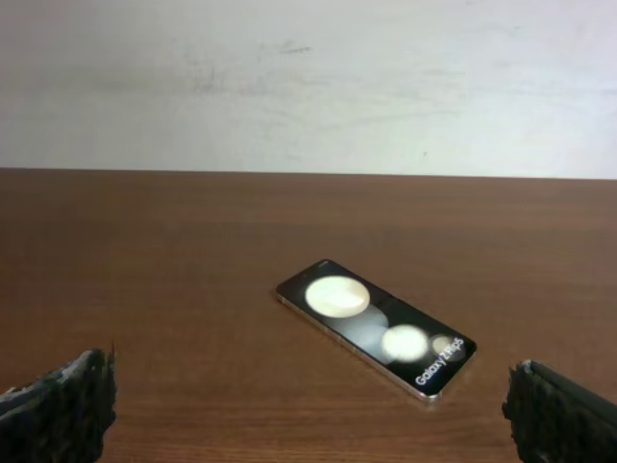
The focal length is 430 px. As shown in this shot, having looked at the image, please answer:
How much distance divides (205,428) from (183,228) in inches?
10.54

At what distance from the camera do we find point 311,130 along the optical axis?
59.5 centimetres

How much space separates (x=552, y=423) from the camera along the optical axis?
80mm

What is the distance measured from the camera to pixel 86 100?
58.7cm

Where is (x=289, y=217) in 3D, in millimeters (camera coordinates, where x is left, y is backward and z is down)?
(22, -514, -16)

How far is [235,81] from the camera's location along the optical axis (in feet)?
1.854

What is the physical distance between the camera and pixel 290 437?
0.869ft

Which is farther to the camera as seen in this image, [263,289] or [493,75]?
[493,75]

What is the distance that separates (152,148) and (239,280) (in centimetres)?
31.4

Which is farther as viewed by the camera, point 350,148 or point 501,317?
point 350,148

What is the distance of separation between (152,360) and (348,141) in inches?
15.65

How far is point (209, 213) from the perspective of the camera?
1.708ft

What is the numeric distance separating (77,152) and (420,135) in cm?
49.6

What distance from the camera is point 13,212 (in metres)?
0.524

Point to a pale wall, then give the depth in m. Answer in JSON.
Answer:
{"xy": [319, 73], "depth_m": 0.555}

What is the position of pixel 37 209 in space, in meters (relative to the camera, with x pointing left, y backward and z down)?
(0.335, -0.530, -0.027)

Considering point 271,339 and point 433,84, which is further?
point 433,84

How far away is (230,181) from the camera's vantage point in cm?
60.6
